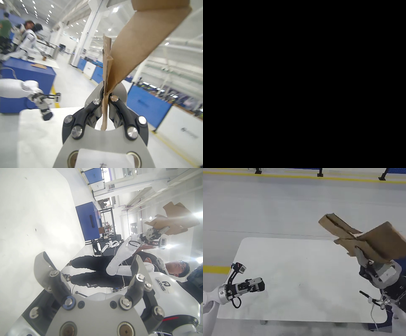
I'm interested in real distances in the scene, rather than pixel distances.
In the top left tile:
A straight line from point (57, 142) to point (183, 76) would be 18.8 feet long.
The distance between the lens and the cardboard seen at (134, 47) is 0.2 feet.
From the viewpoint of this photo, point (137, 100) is 10.2 feet away.
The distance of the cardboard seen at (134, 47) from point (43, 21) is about 27.9 feet.
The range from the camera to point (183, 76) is 13.0 feet.
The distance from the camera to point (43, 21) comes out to 17.6 feet.
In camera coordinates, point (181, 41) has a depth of 10.8 feet.
